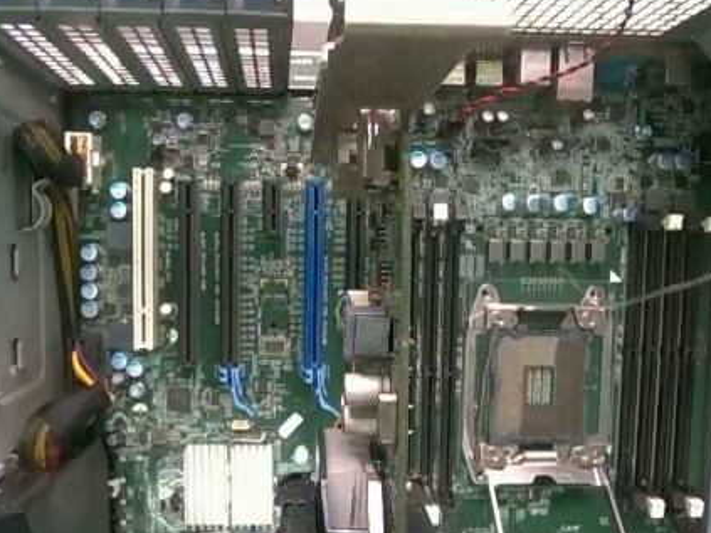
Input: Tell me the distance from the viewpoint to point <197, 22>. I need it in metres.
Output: about 0.225m
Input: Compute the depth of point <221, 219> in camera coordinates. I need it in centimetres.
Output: about 31.7cm
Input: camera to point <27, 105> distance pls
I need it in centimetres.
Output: about 27.1cm
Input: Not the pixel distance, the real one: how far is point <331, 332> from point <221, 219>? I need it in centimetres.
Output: about 7.7cm
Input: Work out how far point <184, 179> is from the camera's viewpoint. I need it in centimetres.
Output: about 32.1cm
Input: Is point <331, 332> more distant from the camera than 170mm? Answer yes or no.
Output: yes
